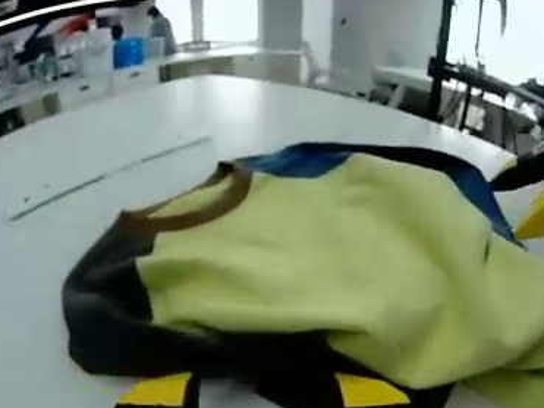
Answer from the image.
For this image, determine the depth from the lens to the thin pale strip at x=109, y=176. 0.33m.
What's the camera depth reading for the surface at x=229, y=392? 0.12m.
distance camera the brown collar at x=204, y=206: 0.24m.
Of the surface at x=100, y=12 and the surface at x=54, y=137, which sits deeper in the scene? The surface at x=100, y=12.
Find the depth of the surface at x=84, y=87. 1.78m.
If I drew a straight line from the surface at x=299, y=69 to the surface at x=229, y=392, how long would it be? 3.49m.
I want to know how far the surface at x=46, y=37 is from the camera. 3.95m.
